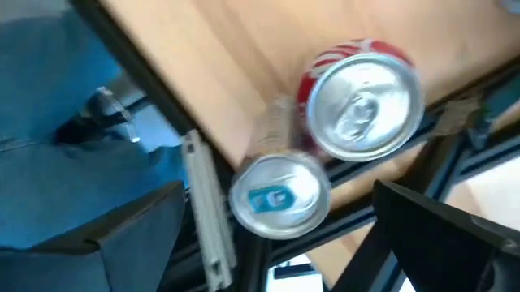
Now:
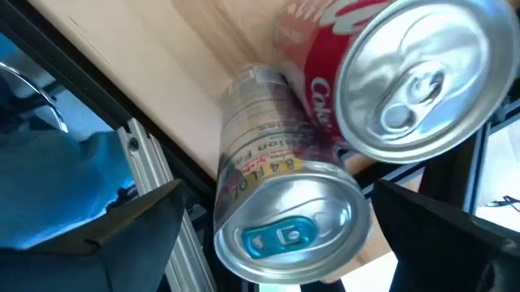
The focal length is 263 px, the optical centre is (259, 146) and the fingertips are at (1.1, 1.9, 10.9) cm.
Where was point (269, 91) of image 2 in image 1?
[285, 113]
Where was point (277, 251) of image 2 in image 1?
[269, 208]
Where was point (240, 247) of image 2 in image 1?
[247, 202]
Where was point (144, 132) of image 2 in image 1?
[199, 140]
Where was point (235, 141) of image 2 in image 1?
[254, 142]
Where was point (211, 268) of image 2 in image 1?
[234, 237]
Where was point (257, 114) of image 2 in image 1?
[271, 125]
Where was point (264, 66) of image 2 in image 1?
[289, 97]
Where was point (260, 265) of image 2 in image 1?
[258, 220]
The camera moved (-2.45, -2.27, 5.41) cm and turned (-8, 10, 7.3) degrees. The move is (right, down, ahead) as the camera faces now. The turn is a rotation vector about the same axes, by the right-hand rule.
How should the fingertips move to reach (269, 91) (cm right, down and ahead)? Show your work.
Match in image 1: (285, 113)
Lens distortion: small
Without the rotation = (285, 113) rotated by (8, -10, -7.3) degrees = (232, 75)
Parallax in x = 232 − 269 = -37 px
Pixels from centre = 232 − 259 = -27 px
Depth = (focal length × move right − pixels from centre × move ahead) / parallax = (263 × (-2.45) − (-27) × 5.41) / (-37) = (-644.35 − (-146.07)) / (-37) = -498.28 / (-37) = 13.5 cm
Right of the camera = (x − centre x) × depth / focal length = (269 − 259) × 13.5 / 263 = 0.5 cm
Down from the camera = (y − centre y) × depth / focal length = (91 − 146) × 13.5 / 263 = -2.8 cm
Offset = (right, down, depth) − fingertips = (0.5, -2.8, 13.5) − (1.1, 1.9, 10.9) = (-0.6, -4.7, 2.6) cm
Is that point where the fingertips would close? no
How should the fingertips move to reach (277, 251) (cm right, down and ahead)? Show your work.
Match in image 1: (269, 208)
Lens distortion: small
Without the rotation = (269, 208) rotated by (8, -10, -7.3) degrees = (229, 172)
Parallax in y = 172 − 251 = -79 px
Pixels from centre = 172 − 146 = 26 px
Depth = (focal length × move down − pixels from centre × move ahead) / parallax = (263 × (-2.27) − 26 × 5.41) / (-79) = (-597.01 − 140.66) / (-79) = -737.67 / (-79) = 9.3 cm
Right of the camera = (x − centre x) × depth / focal length = (277 − 259) × 9.3 / 263 = 0.6 cm
Down from the camera = (y − centre y) × depth / focal length = (251 − 146) × 9.3 / 263 = 3.7 cm
Offset = (right, down, depth) − fingertips = (0.6, 3.7, 9.3) − (1.1, 1.9, 10.9) = (-0.5, 1.8, -1.6) cm
Is that point where the fingertips would close? maybe
